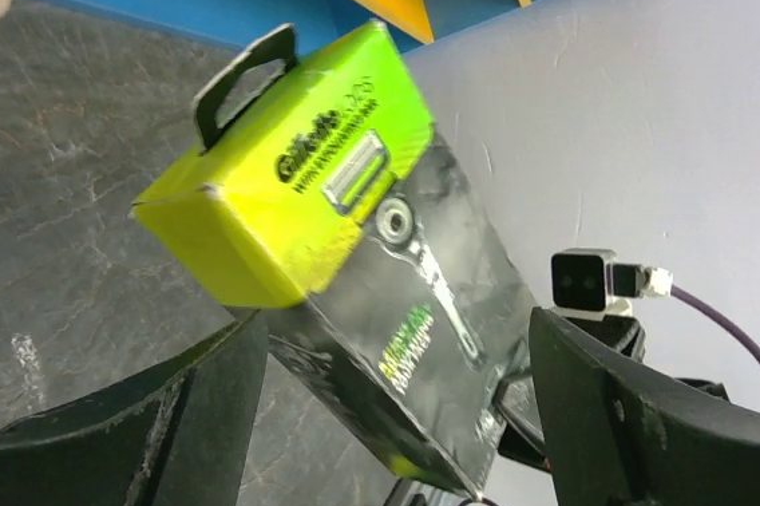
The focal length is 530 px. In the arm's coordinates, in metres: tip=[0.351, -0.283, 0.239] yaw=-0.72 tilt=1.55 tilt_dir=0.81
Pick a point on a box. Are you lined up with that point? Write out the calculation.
Box: at (320, 209)
Spot straight below the gripper: left of the image
Error right in the image ≈ -0.016 m, after correcting for the viewing angle (in raw pixels, the point is right of the landing spot)
Error up in the image ≈ 0.039 m
Image right, in the arm's axes = (cos(yaw), sin(yaw)) = (cos(-0.72), sin(-0.72)) = (0.752, -0.659)
Image up, in the arm's axes = (-sin(yaw), cos(yaw)) = (0.659, 0.752)
Move = error right * image right + error up * image up = -0.016 * (0.752, -0.659) + 0.039 * (0.659, 0.752) = (0.014, 0.040) m
Target = tip + move = (0.351, -0.283) + (0.014, 0.040) = (0.365, -0.243) m
Distance to move = sqrt(0.014^2 + 0.040^2) = 0.042 m
Lined up (within 0.02 m)? 0.042 >= 0.02, so no
